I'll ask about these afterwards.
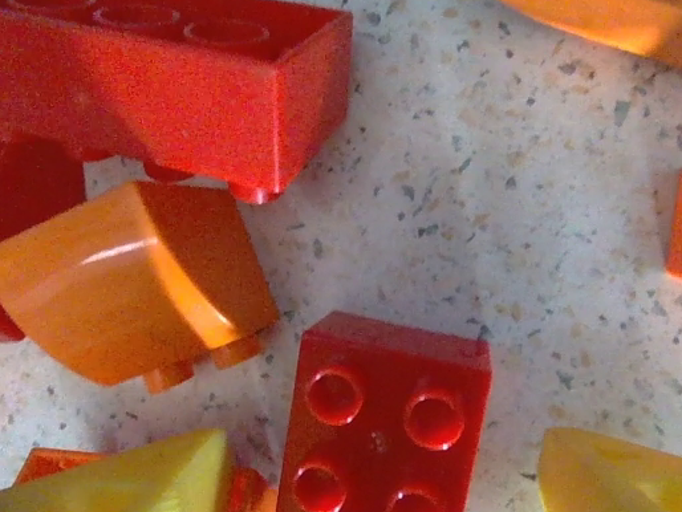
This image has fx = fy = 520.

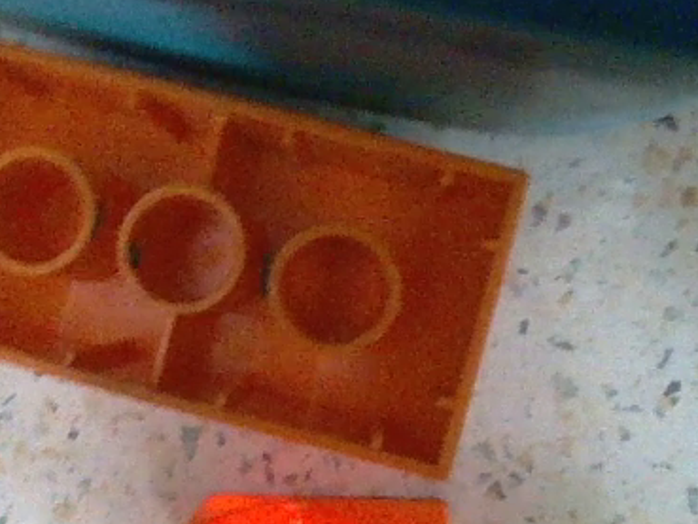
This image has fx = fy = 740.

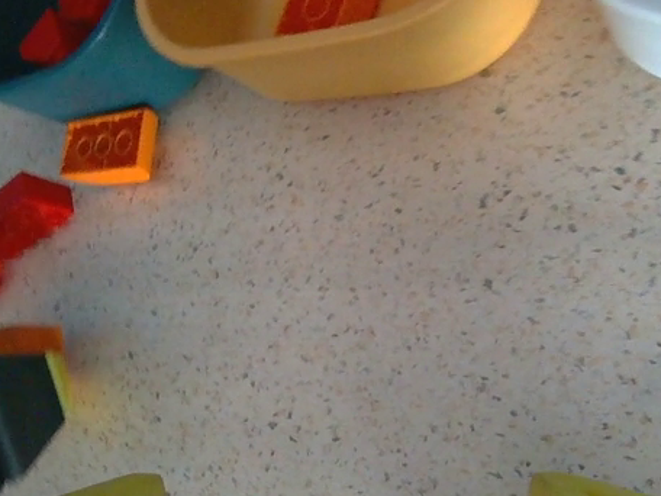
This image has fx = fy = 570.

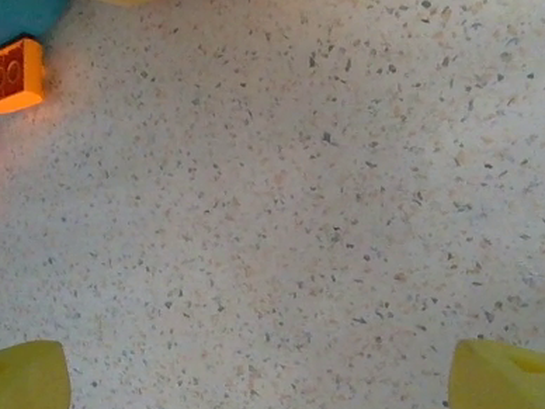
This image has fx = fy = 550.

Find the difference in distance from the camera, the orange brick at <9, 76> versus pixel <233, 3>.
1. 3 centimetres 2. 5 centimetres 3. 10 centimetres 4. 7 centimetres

4

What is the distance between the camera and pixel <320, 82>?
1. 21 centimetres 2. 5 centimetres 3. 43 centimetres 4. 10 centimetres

1

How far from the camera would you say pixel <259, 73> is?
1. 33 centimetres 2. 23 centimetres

2

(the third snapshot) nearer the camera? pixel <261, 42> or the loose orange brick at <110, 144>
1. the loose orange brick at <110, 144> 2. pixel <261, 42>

2

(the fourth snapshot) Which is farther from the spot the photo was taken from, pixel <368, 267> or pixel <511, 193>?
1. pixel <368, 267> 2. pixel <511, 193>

1

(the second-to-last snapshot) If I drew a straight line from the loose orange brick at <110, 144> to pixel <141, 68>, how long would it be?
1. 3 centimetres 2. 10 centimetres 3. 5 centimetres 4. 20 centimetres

3

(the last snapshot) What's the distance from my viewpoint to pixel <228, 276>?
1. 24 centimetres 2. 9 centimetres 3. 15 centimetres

1

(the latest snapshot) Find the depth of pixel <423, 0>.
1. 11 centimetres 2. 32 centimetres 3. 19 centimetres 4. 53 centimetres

3

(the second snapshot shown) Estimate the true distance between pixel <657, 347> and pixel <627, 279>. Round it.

1 centimetre

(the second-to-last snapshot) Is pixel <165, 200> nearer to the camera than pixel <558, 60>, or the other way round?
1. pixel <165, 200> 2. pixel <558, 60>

2

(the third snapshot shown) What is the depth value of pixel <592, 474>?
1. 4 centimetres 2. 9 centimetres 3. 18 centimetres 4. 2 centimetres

3

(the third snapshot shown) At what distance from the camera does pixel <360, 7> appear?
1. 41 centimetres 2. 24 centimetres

2

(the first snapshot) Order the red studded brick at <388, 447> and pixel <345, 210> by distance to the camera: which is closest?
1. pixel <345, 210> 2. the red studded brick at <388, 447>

2

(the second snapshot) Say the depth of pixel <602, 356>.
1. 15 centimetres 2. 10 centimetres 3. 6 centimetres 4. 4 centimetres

2

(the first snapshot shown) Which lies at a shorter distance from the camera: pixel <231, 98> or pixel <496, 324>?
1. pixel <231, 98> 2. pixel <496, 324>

1

